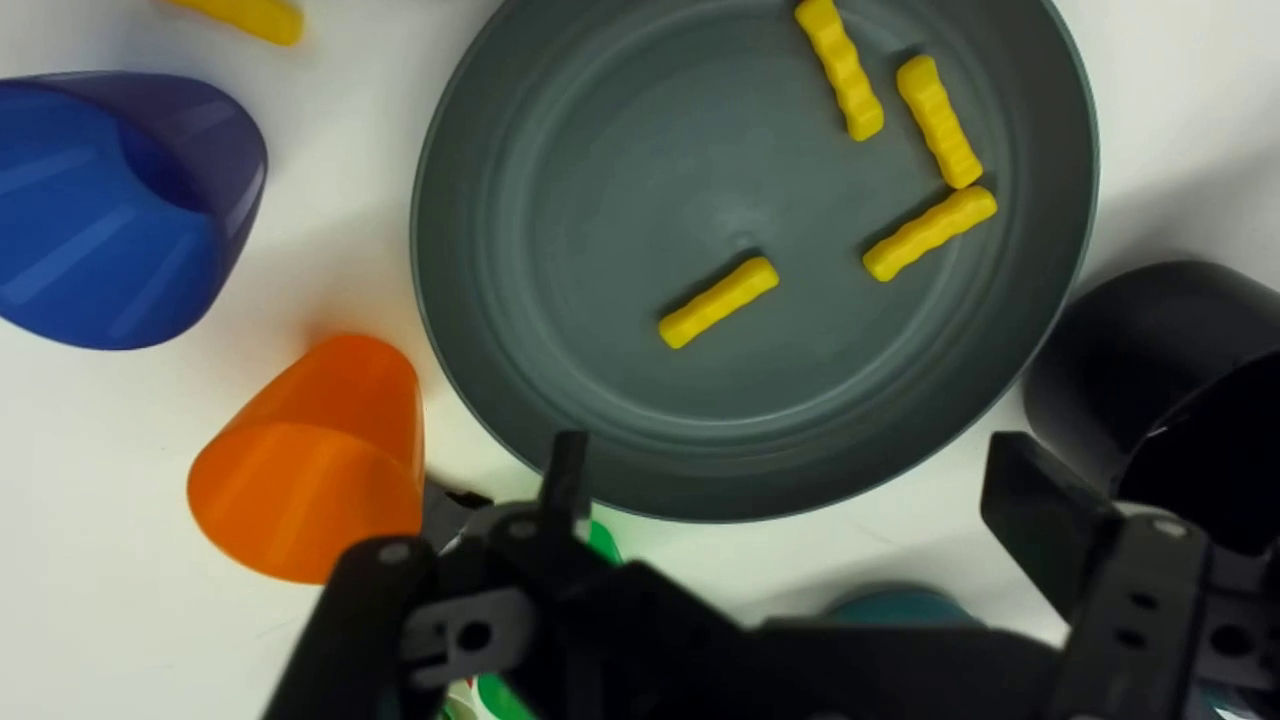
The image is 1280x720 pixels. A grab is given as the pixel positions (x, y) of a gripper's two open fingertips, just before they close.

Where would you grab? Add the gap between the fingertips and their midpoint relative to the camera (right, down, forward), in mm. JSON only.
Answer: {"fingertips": [[207, 398], [439, 485]], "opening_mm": 90, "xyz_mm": [-121, 32, 283]}

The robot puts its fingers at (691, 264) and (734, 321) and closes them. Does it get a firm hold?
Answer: Yes

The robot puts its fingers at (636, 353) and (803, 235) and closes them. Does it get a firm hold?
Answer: Yes

